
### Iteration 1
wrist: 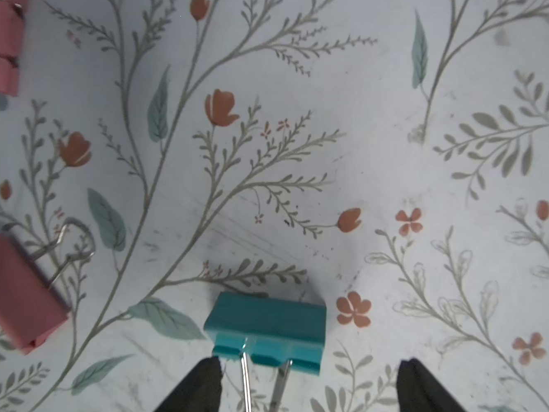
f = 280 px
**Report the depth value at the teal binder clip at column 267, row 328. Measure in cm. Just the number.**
11.7

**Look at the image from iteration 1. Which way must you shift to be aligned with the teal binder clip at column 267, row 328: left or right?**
left


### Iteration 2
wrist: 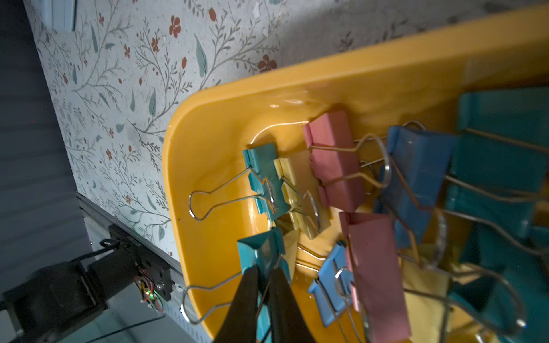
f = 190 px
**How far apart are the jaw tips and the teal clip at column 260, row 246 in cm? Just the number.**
1.9

